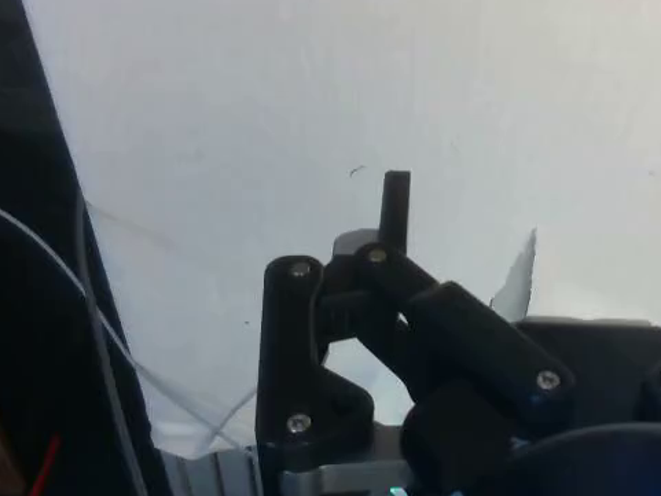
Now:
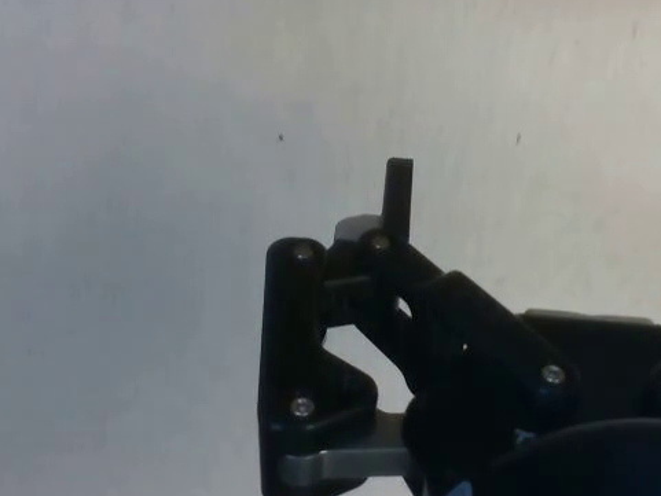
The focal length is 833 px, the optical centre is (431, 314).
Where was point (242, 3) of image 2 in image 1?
out of view
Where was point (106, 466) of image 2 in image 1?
[207, 173]
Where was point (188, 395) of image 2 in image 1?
[252, 106]
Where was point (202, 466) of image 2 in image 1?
[277, 168]
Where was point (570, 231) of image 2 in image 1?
out of view
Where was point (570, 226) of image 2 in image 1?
out of view
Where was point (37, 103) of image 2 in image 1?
out of view
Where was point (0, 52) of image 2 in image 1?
out of view
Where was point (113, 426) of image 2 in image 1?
[204, 139]
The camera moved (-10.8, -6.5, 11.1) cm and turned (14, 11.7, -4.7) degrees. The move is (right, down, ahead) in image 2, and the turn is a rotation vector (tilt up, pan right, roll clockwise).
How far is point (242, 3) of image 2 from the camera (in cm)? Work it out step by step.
Same point in image 1: out of view, so can't triangulate
Depth by eye ≈ 37.3 cm
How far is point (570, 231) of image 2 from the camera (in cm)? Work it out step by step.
Same point in image 1: out of view, so can't triangulate
Depth by eye ≈ 44.0 cm
